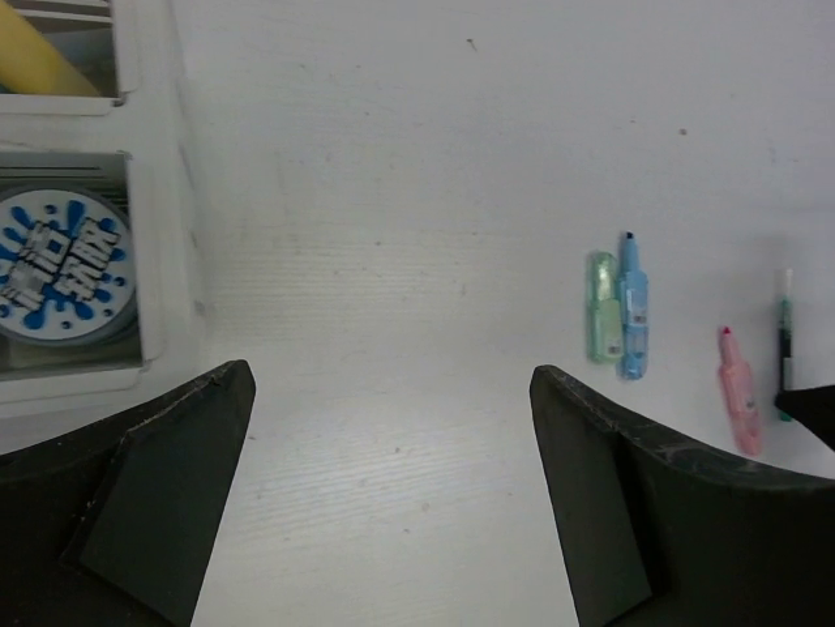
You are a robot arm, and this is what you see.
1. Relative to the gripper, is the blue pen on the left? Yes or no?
No
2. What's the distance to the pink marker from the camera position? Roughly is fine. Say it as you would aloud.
Forty-four centimetres
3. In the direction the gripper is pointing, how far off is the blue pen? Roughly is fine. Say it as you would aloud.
Nineteen centimetres
